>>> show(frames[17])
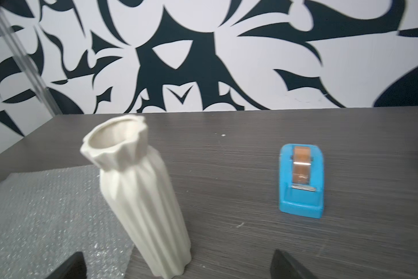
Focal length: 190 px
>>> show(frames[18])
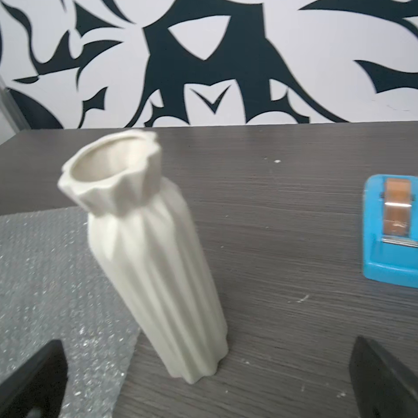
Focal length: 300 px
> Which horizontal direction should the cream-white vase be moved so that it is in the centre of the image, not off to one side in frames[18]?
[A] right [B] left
A
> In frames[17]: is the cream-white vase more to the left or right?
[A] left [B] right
A
